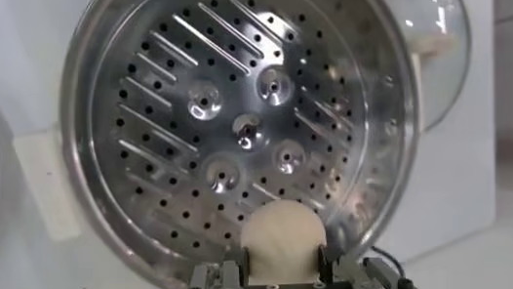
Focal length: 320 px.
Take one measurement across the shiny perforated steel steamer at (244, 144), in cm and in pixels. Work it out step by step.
Real span ~ 28.4 cm
Opposite edges: (63, 144), (414, 144)
Apparent span = 414 - 63 = 351 px
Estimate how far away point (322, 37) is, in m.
0.318
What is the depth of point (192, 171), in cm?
31.1
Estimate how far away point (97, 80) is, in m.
0.258
